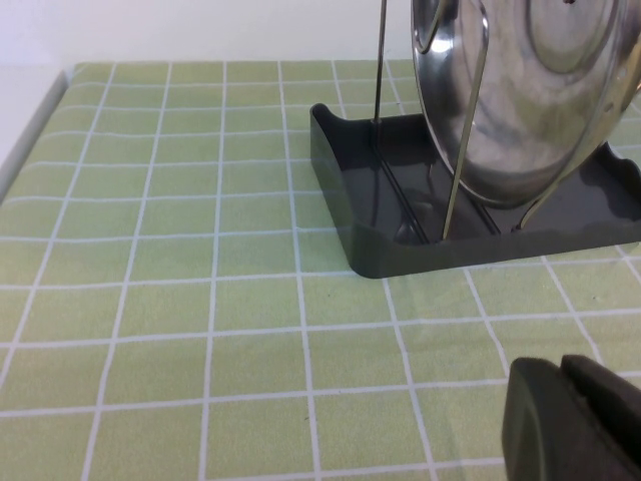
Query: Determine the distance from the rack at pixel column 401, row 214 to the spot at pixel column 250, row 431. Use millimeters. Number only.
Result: 184
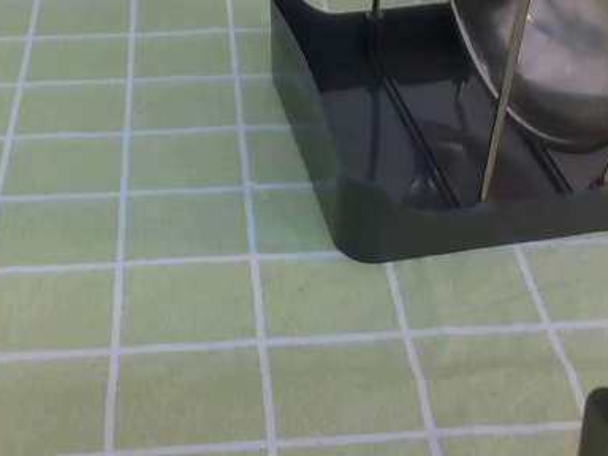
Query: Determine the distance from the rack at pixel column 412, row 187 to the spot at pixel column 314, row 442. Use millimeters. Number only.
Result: 132
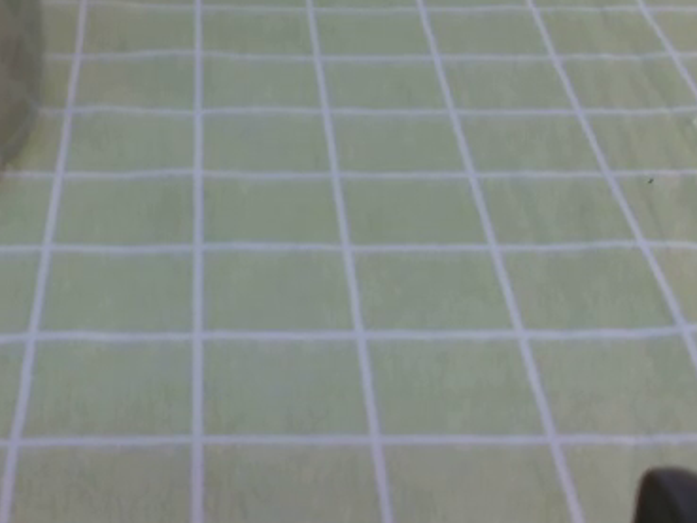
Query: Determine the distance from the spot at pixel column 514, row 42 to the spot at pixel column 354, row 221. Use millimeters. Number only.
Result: 137
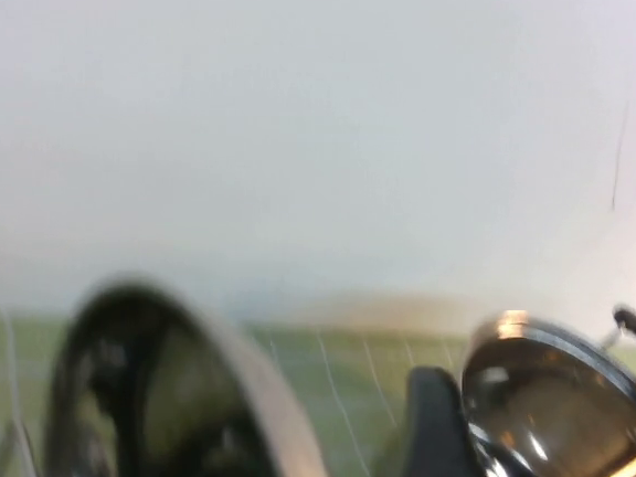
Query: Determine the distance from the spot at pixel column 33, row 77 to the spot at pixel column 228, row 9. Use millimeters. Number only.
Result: 111
